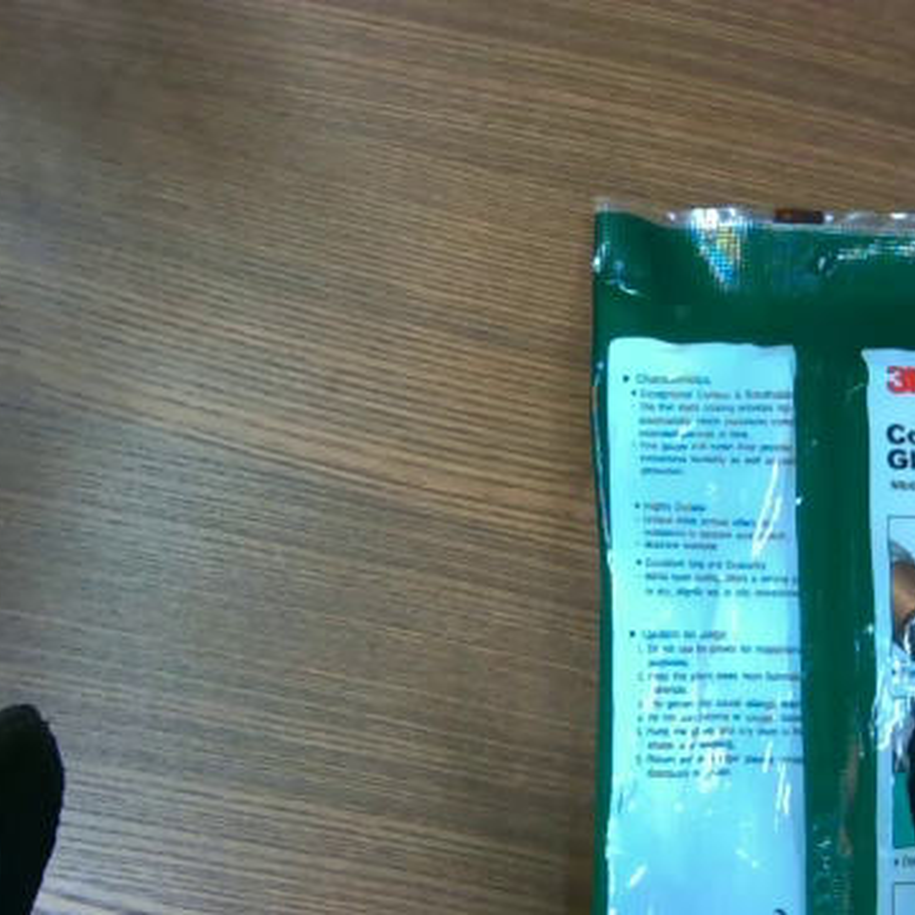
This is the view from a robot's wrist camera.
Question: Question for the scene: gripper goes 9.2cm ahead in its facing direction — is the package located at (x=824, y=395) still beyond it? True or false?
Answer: true

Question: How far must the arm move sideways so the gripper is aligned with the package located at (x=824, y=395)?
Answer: right 9.3cm

